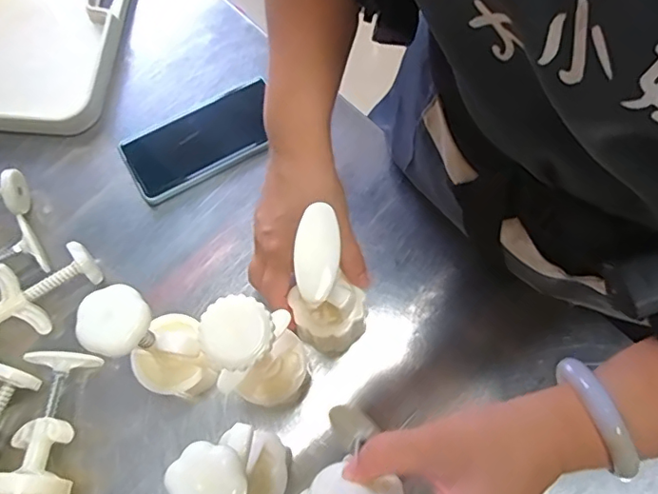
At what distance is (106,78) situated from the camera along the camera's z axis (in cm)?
57.2

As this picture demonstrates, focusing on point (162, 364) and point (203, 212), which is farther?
point (203, 212)

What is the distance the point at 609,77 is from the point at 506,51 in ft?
0.20

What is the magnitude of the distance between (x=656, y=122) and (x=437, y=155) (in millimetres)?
204

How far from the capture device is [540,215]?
0.35m

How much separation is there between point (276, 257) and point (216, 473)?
0.541 feet

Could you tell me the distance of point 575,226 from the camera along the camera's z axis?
1.080ft

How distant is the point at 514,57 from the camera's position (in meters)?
0.26

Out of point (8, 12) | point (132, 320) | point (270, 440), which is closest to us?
point (132, 320)

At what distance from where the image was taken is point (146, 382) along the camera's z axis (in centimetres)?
40.7

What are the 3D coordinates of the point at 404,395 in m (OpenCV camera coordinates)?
(0.065, 0.129, 0.446)

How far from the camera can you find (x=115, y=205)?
52.8cm

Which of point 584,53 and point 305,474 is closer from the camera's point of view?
point 584,53

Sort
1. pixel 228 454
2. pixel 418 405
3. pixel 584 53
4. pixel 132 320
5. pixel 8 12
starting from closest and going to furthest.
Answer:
pixel 584 53
pixel 228 454
pixel 132 320
pixel 418 405
pixel 8 12

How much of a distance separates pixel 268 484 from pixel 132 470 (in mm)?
130

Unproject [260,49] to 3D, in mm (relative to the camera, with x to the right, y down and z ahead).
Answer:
(-73, -206, 585)

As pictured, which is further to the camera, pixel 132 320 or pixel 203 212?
pixel 203 212

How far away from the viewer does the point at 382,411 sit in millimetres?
441

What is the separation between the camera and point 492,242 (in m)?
0.51

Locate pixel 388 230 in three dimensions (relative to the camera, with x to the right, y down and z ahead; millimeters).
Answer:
(56, -14, 503)

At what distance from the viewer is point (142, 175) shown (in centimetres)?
52.4

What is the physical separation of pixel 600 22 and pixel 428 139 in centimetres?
21.6

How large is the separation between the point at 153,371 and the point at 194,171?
20.8 cm
